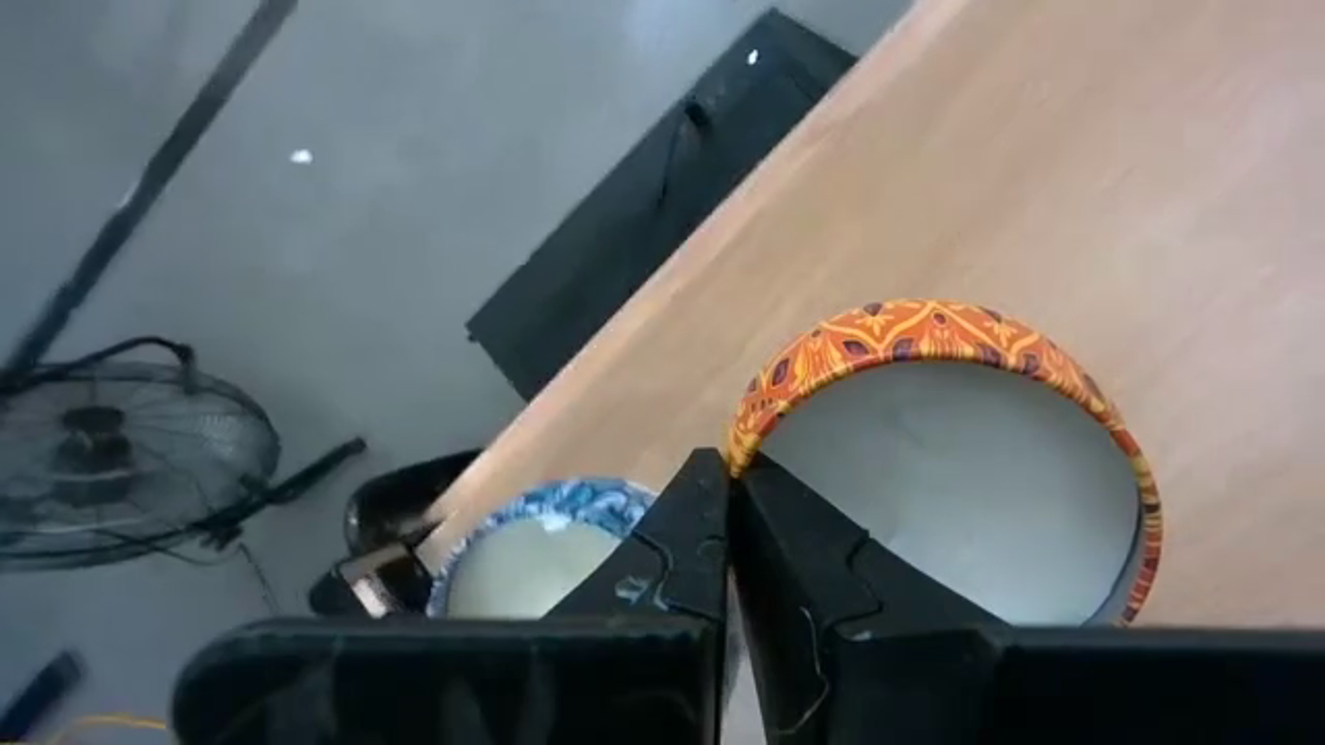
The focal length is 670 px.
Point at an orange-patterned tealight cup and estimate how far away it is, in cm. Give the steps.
Location: (967, 448)
Edges: (786, 350), (1158, 549)
Size in the image = √((1158 − 786)² + (549 − 350)²) = 422 px
Physical size ≈ 6.3 cm
Distance = focal length × physical size ÷ size in the image = 670 × 6.3 ÷ 422 = 10.0 cm
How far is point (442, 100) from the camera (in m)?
1.290
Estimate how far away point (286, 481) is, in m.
1.294
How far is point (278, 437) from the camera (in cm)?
141.1
